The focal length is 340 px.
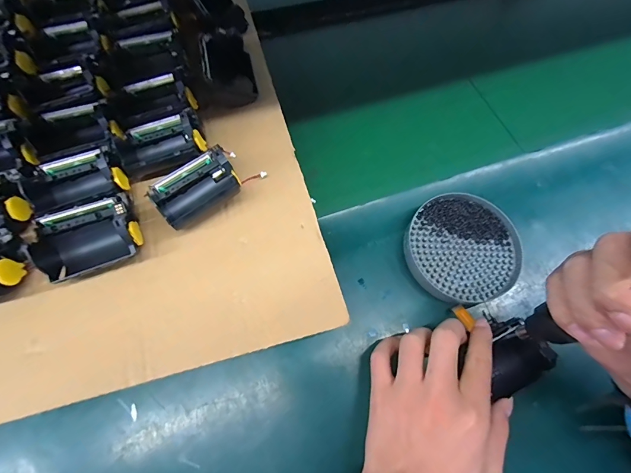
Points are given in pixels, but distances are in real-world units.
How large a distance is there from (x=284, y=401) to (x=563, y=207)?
1.207ft

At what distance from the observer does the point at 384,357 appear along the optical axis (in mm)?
290

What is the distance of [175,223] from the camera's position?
271 millimetres

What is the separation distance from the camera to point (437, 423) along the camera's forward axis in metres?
0.245

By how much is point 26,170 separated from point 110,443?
236mm

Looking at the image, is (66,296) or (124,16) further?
(124,16)

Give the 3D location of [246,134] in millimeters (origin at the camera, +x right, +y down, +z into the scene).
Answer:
(-69, -102, 342)

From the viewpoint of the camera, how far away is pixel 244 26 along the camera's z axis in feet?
1.264

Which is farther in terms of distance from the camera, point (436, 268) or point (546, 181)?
point (546, 181)

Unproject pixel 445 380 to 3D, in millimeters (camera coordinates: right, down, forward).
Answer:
(96, 106, 254)

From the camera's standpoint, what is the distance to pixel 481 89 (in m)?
0.467

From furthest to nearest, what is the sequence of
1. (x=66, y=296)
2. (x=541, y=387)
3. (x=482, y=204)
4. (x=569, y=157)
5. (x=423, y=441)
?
(x=569, y=157) → (x=482, y=204) → (x=541, y=387) → (x=66, y=296) → (x=423, y=441)

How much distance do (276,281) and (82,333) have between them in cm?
15.2

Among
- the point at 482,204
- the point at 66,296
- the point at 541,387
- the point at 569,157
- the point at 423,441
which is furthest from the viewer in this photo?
the point at 569,157

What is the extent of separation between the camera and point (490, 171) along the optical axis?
39.3cm

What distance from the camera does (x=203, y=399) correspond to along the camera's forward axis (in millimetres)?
296

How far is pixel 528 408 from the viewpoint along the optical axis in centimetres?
31.0

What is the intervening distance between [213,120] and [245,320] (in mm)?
208

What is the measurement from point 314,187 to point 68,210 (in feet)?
0.758

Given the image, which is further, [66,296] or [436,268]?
[436,268]

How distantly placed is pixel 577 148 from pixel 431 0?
30.6 centimetres

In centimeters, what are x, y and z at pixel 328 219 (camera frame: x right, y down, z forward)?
(1.3, -1.8, 35.8)

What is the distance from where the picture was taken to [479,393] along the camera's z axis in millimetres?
250
